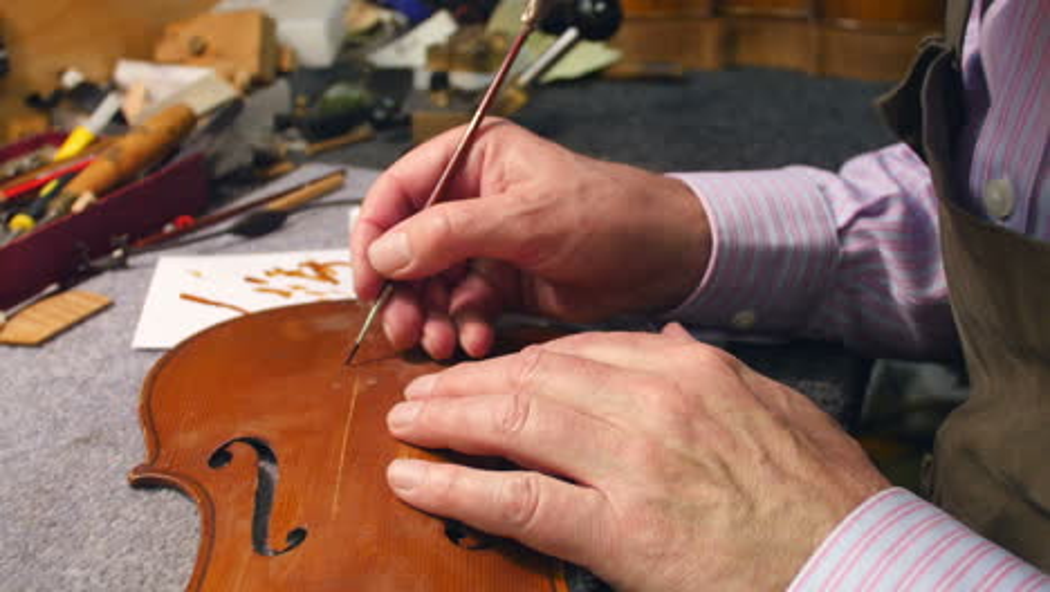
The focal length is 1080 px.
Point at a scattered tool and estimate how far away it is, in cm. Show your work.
Pixel: (268, 207)
Edge pixels: (133, 247), (344, 182)
Apparent size = √((344 − 133)² + (247 − 182)²) = 221 px
Real size ≈ 13.8 cm
Depth = focal length × real size / apparent size = 1080 × 13.8 / 221 = 67.4 cm
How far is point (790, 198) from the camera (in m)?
0.551
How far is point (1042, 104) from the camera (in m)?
0.439
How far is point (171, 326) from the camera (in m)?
0.549
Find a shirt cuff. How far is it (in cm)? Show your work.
Pixel: (761, 250)
Edge pixels: (743, 330), (781, 169)
Apparent size = √((781 − 743)² + (330 − 169)²) = 165 px
Real size ≈ 8.3 cm
Depth = focal length × real size / apparent size = 1080 × 8.3 / 165 = 54.3 cm
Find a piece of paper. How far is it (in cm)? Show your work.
Pixel: (234, 290)
Edge pixels: (142, 310), (348, 265)
Apparent size = √((348 − 142)² + (310 − 265)²) = 211 px
Real size ≈ 11.3 cm
Depth = focal length × real size / apparent size = 1080 × 11.3 / 211 = 57.8 cm
